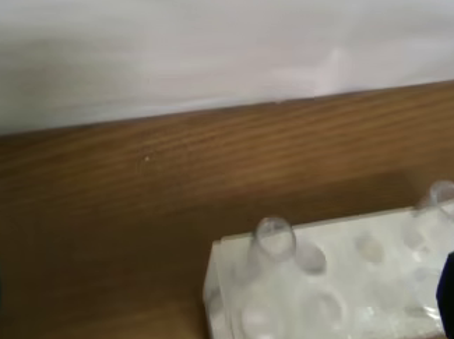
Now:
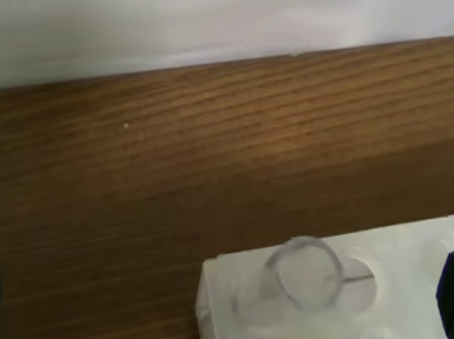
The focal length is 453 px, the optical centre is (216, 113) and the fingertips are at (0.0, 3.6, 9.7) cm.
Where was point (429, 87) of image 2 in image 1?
[385, 127]
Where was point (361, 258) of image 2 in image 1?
[315, 243]
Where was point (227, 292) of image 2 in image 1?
[227, 263]
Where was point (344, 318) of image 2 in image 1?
[303, 279]
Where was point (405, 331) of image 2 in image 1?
[346, 292]
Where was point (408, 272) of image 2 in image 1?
[348, 254]
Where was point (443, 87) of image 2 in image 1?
[396, 127]
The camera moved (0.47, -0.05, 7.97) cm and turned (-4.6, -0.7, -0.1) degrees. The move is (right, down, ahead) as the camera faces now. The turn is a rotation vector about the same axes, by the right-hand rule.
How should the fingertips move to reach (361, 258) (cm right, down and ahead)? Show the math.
Match in image 1: (315, 243)
Lens distortion: small
With the camera's turn undone = (315, 243) rotated by (4.6, 0.7, 0.1) degrees = (319, 205)
Parallax in y = 205 - 258 = -53 px
Pixels from centre = 205 - 113 = 92 px
Depth = (focal length * move down - pixels from centre * move ahead) / parallax = (453 * (-0.05) - 92 * 7.97) / (-53) = (-22.65 - 733.24) / (-53) = -755.89 / (-53) = 14.3 cm
Right of the camera = (x - centre x) * depth / focal length = (361 - 216) * 14.3 / 453 = 4.6 cm
Down from the camera = (y - centre y) * depth / focal length = (258 - 113) * 14.3 / 453 = 4.6 cm
From the fingertips = (right, down, depth) - fingertips = (4.6, 4.6, 14.3) - (0.0, 3.6, 9.7) = (4.6, 1.0, 4.6) cm
Between the fingers? no
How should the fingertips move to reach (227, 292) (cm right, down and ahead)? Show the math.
Match in image 1: (227, 263)
Lens distortion: small
With the camera's turn undone = (227, 263) rotated by (4.6, 0.7, 0.1) degrees = (232, 224)
Parallax in y = 224 - 292 = -68 px
Pixels from centre = 224 - 113 = 111 px
Depth = (focal length * move down - pixels from centre * move ahead) / parallax = (453 * (-0.05) - 111 * 7.97) / (-68) = (-22.65 - 884.67) / (-68) = -907.32 / (-68) = 13.3 cm
Right of the camera = (x - centre x) * depth / focal length = (227 - 216) * 13.3 / 453 = 0.3 cm
Down from the camera = (y - centre y) * depth / focal length = (292 - 113) * 13.3 / 453 = 5.3 cm
From the fingertips = (right, down, depth) - fingertips = (0.3, 5.3, 13.3) - (0.0, 3.6, 9.7) = (0.3, 1.7, 3.6) cm
Between the fingers? no
